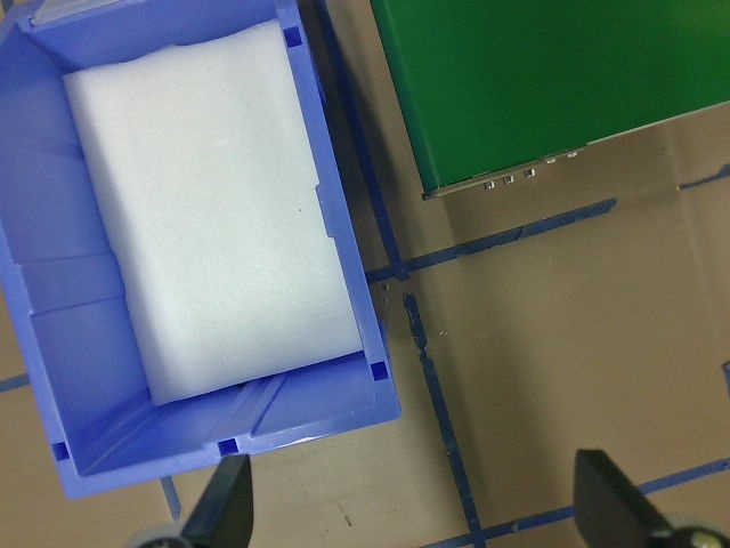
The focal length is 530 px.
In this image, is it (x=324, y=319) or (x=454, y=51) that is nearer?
(x=454, y=51)

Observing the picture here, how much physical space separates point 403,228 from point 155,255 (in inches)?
7.54

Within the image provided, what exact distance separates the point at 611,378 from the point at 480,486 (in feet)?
0.47

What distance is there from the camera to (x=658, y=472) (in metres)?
0.44

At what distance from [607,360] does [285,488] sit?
0.947ft

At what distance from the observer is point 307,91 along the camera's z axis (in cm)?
29.1

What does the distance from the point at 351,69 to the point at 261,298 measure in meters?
0.19

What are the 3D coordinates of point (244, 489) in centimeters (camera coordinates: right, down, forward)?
(-3.2, 5.4, 13.4)

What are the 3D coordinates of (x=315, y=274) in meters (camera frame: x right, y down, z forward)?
(-0.041, 0.000, 0.398)

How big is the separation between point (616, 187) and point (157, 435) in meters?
0.39

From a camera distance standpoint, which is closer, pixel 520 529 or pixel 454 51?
pixel 454 51

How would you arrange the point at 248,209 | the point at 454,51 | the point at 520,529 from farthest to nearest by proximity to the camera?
the point at 520,529 > the point at 248,209 > the point at 454,51

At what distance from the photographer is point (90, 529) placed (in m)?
0.45

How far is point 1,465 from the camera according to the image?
17.68 inches

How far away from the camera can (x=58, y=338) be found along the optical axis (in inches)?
12.59

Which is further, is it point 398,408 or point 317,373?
point 317,373

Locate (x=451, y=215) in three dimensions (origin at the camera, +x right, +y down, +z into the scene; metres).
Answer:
(0.066, -0.048, 0.425)

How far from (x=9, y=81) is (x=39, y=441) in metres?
0.29

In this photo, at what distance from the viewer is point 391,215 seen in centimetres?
42.5

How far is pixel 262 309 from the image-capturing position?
399mm

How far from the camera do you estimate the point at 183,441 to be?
0.33 m

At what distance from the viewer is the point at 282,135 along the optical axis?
391mm

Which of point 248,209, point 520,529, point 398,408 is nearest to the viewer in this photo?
point 398,408
